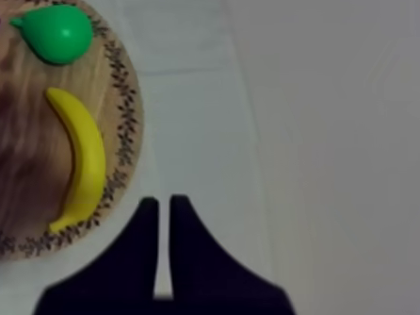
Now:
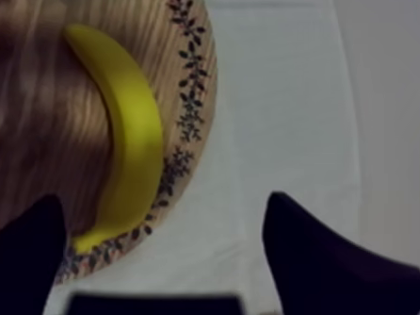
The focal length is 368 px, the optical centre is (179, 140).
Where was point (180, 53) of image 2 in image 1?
[118, 107]
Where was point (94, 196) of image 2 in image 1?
[62, 198]
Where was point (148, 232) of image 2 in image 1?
[96, 224]
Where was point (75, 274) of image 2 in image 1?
[48, 250]
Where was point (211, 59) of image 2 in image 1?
[139, 111]
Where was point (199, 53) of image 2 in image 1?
[131, 107]
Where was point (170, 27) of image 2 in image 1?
[112, 90]
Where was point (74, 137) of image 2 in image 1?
[50, 159]
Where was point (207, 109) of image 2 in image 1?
[136, 145]
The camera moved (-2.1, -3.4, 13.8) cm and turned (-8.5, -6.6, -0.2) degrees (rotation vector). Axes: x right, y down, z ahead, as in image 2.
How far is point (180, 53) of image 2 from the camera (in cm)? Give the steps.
Same point in image 1: (118, 107)
Lens distortion: small
Without the rotation = (118, 107) rotated by (8.5, 6.6, 0.2) degrees = (160, 51)
Shift in x = 160 - 180 = -20 px
Pixels from centre = 160 - 179 = -19 px
Depth = (focal length * move right - pixels from centre * move ahead) / shift = (368 * (-2.1) - (-19) * 13.8) / (-20) = (-772.8 - (-262.2)) / (-20) = -510.6 / (-20) = 25.5 cm
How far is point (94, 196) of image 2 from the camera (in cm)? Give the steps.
Same point in image 1: (62, 198)
Lens distortion: too large to triangulate
Depth by eye ~ 24.3 cm
